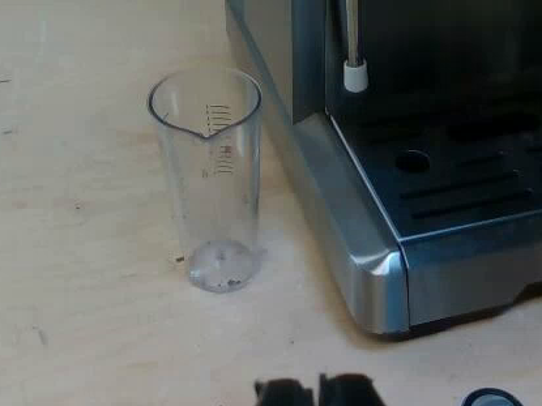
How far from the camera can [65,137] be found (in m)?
0.54

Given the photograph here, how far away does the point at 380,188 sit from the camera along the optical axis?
0.41m

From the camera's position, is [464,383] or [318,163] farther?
[318,163]

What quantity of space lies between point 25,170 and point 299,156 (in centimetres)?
18.6

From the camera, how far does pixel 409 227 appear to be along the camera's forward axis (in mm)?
385

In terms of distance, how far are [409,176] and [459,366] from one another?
10.1 centimetres

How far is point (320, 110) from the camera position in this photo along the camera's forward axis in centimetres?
45.6

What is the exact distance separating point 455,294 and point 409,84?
0.452 ft

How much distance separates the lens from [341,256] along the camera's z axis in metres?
0.39

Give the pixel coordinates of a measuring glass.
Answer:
(207, 180)

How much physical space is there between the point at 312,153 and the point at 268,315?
0.09m

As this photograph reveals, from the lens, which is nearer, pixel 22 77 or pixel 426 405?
pixel 426 405

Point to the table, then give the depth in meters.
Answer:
(24, 320), 0.421 meters

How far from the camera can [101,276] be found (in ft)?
1.46

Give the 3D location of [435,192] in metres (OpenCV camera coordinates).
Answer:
(0.084, -0.005, 0.404)

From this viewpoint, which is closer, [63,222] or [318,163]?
[318,163]

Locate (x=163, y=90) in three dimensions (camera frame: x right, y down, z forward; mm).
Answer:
(-50, -52, 377)

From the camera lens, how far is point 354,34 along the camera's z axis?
41.4 centimetres

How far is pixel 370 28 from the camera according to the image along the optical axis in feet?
1.42
